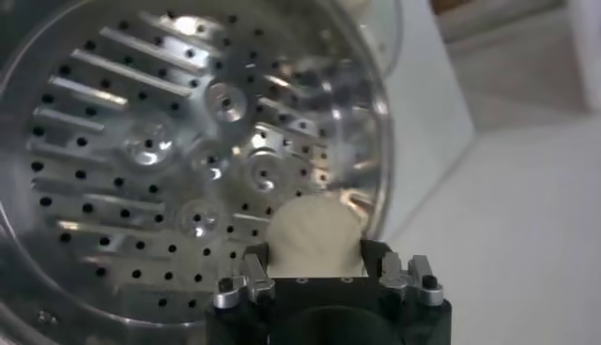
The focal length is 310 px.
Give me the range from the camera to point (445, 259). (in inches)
20.4 in.
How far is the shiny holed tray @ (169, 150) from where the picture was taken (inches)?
10.0 in.
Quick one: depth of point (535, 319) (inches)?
15.1 in.
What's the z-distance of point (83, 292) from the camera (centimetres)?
22.8 cm.
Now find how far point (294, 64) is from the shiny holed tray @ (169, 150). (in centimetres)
14.7 cm.
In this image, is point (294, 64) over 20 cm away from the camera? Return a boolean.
True
